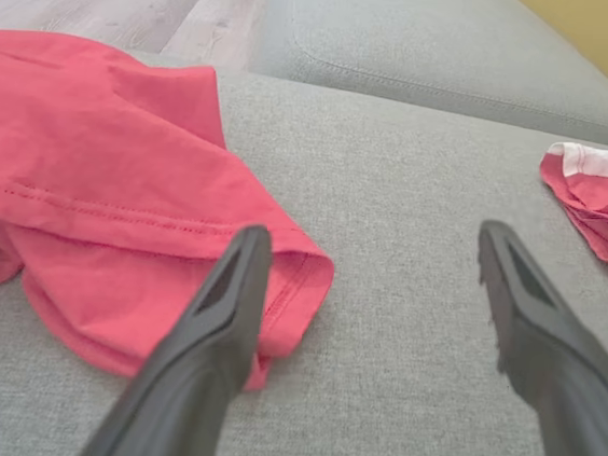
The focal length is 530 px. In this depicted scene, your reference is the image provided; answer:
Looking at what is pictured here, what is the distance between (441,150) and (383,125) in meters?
0.050

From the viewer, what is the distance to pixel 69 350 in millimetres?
225

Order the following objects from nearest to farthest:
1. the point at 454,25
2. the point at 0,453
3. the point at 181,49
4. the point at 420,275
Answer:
the point at 0,453, the point at 420,275, the point at 454,25, the point at 181,49

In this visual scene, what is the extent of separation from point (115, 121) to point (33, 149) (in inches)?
1.38

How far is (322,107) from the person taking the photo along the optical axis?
411 millimetres

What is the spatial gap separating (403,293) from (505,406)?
2.71 inches

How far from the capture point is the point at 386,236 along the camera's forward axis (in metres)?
0.300

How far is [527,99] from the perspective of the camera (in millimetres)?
628

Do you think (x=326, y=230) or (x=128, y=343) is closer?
(x=128, y=343)

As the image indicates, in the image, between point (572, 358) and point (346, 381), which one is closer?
point (572, 358)

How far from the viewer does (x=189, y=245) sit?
0.812 feet

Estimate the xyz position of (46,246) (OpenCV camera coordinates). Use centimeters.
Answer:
(-10.1, 0.6, 22.3)

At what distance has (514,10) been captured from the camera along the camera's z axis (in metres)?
0.866

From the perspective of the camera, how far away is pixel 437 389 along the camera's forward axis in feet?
0.767

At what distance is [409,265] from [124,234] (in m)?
0.141

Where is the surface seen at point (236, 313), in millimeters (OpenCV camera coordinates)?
(-11, 13, 90)

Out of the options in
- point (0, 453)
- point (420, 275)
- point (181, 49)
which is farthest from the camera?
point (181, 49)

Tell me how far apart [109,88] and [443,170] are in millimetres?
222

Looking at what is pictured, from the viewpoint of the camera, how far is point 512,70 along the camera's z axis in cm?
64.8

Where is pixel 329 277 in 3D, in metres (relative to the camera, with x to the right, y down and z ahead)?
(0.012, 0.022, 0.249)

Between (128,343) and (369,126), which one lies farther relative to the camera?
(369,126)

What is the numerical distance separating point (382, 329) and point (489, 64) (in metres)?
0.515

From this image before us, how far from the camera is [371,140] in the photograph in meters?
0.380
